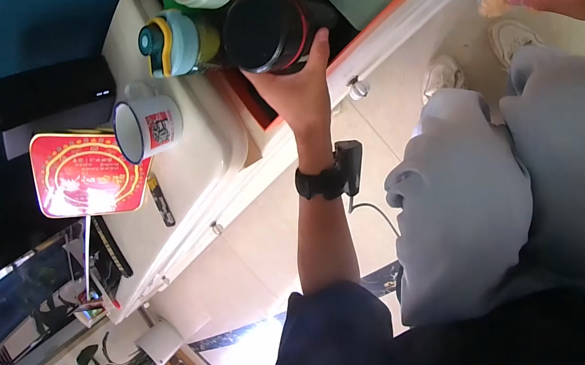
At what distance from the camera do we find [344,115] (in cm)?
78.9

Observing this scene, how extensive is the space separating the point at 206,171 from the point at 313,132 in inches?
6.09

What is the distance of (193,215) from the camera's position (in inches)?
18.79

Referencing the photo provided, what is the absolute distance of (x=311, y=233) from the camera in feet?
1.257

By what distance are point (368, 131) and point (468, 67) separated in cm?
28.6

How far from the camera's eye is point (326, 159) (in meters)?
0.359

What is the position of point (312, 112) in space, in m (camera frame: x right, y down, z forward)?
(0.020, -0.073, 0.330)

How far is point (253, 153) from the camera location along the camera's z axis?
51.1 cm

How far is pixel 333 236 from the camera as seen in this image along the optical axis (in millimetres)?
375

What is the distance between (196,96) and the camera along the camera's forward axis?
38.4 cm

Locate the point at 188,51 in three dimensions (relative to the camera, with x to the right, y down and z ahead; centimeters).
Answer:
(-11.9, -13.4, 31.4)

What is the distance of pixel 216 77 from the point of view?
405 millimetres

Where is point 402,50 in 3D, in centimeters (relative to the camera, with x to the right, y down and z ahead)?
(24.1, -29.7, 64.8)

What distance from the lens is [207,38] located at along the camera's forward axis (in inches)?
13.33
